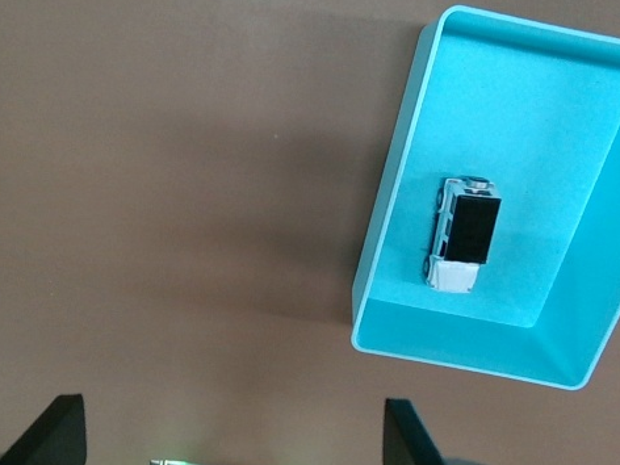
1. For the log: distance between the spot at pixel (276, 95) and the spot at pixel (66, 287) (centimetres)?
The spot at pixel (66, 287) lies at a distance from the spot at pixel (276, 95) of about 33.4 cm.
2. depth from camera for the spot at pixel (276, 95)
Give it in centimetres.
In camera coordinates, the spot at pixel (276, 95) has a depth of 51.5 cm.
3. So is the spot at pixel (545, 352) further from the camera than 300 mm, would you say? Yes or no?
Yes.
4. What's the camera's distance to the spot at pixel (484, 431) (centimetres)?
The distance between the lens and the spot at pixel (484, 431) is 66.3 cm.
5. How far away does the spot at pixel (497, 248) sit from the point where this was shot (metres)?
Measured from the camera, the spot at pixel (497, 248) is 0.580 m away.
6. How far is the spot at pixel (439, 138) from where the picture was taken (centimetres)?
The estimated depth of the spot at pixel (439, 138) from the camera is 53.6 cm.
